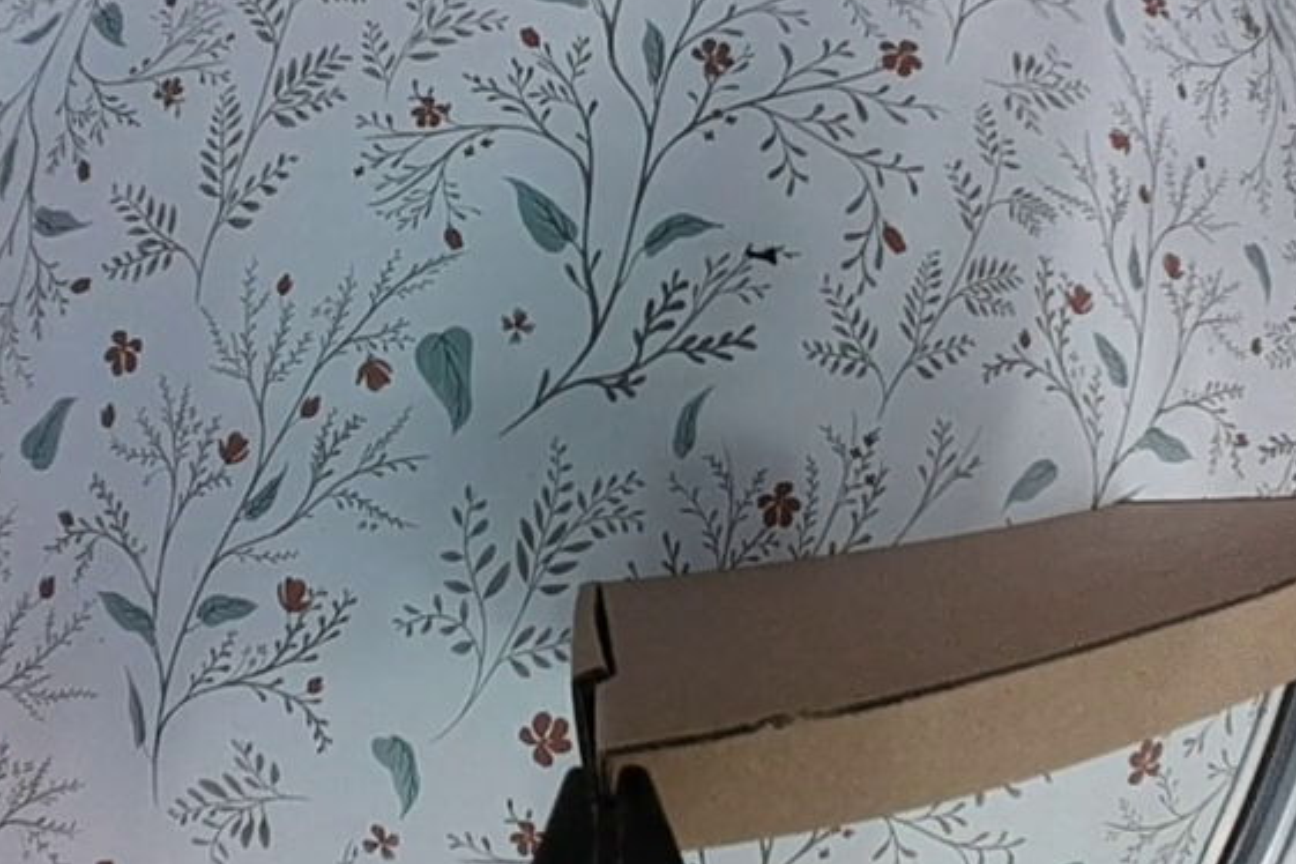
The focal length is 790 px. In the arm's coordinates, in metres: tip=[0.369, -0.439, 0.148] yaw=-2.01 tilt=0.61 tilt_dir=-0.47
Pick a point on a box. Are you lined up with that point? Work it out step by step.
Box: pixel (791, 696)
Spot straight below the gripper: (594, 646)
Gap right in the image ~ 0.025 m
Gap up in the image ~ 0.012 m (as if seen from straight overhead; perspective puts the point's pixel below the landing spot)
Image right, in the arm's axes = (cos(yaw), sin(yaw)) = (cos(-2.01), sin(-2.01)) = (-0.425, -0.905)
Image up, in the arm's axes = (-sin(yaw), cos(yaw)) = (0.905, -0.425)
Move = gap right * image right + gap up * image up = 0.025 * (-0.425, -0.905) + 0.012 * (0.905, -0.425) = (0.000, -0.028) m
New position = tip + move = (0.369, -0.439) + (0.000, -0.028) = (0.369, -0.467) m
Length of the move = sqrt(0.000**2 + (-0.028)**2) = 0.028 m
Lined up (within 0.02 m)? 0.028 >= 0.02, so no
